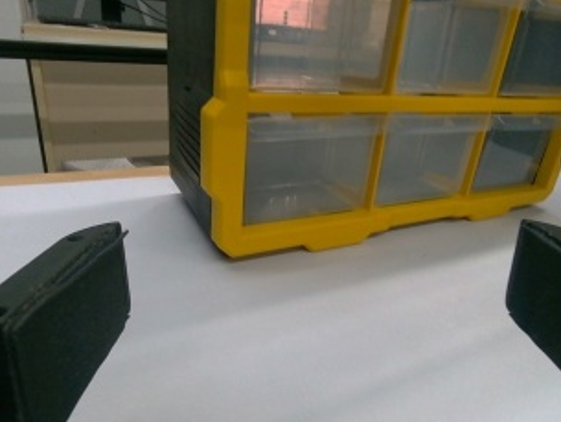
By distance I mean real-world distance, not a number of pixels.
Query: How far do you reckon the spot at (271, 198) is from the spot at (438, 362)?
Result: approximately 153 mm
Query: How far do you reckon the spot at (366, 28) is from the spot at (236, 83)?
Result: approximately 106 mm
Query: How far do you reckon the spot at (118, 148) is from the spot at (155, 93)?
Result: approximately 241 mm
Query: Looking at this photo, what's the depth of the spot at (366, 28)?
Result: approximately 274 mm
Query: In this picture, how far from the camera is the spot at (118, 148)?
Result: approximately 1441 mm
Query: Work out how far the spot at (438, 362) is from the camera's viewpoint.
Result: approximately 217 mm
